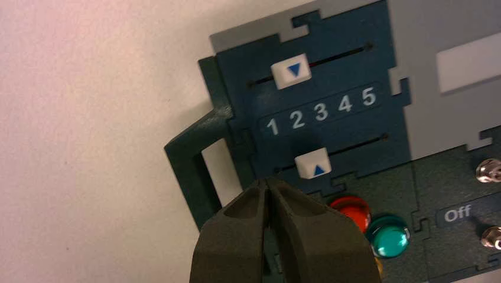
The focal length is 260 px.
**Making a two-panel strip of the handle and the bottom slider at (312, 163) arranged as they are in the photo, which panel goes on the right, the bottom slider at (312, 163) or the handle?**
The bottom slider.

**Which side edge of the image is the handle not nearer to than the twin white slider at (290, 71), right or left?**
Right.

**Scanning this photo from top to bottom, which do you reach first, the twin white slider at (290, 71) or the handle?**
The twin white slider.

